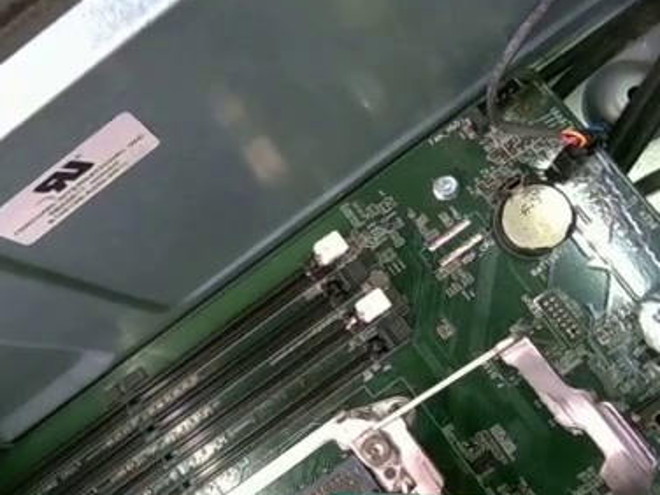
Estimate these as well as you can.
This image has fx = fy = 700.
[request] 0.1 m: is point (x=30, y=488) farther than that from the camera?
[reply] Yes
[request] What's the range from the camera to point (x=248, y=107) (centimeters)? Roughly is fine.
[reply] Roughly 13 cm
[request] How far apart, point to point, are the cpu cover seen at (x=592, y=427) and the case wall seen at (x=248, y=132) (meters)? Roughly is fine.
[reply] Roughly 0.10 m
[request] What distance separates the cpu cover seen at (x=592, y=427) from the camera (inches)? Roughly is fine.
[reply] Roughly 6 in
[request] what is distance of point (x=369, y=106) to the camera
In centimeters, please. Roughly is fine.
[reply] Roughly 17 cm
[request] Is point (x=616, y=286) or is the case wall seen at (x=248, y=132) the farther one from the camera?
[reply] Point (x=616, y=286)
